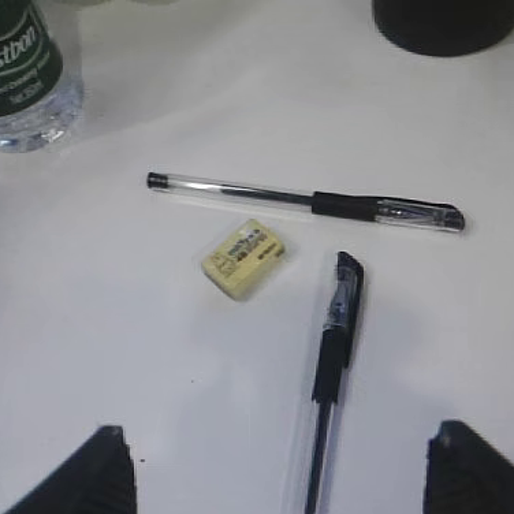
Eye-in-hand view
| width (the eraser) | 1 inch |
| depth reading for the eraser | 11 inches |
